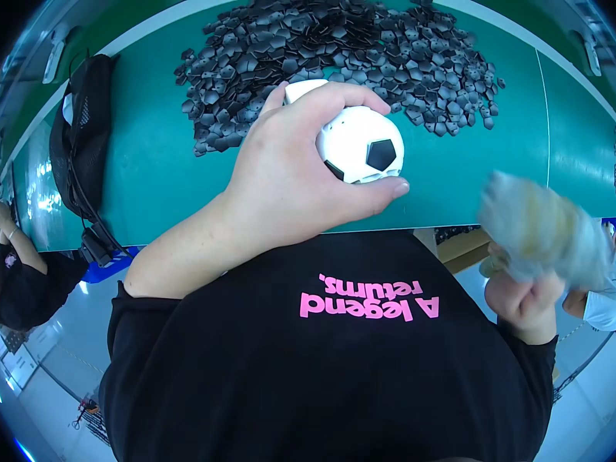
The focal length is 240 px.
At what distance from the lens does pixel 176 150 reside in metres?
0.264

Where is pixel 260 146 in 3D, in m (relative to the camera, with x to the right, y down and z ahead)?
(-0.027, -0.048, 0.126)

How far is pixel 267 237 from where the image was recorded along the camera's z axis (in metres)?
0.148

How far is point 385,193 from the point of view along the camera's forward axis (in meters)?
0.138

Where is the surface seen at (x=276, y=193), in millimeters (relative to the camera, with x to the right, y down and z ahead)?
(-18, -21, 131)

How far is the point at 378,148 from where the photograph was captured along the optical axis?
0.121 metres

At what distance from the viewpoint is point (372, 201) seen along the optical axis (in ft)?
0.450

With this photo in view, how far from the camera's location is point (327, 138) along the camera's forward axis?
0.430 feet

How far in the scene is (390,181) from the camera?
0.453ft

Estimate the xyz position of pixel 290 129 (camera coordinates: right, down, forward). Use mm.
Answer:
(-10, -55, 118)

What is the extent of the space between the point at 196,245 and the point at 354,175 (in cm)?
12.4

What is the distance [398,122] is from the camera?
254mm

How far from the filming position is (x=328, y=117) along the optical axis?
4.99 inches
